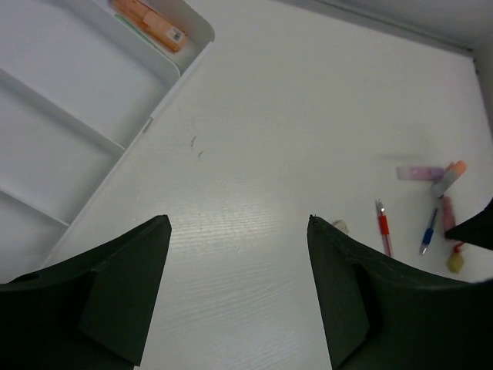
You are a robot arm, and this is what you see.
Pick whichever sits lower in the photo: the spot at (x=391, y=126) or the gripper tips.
the gripper tips
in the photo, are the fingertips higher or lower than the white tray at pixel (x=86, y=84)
lower
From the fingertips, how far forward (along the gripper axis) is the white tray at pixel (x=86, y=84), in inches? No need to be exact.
7 in
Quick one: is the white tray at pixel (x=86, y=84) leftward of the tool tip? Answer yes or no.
yes
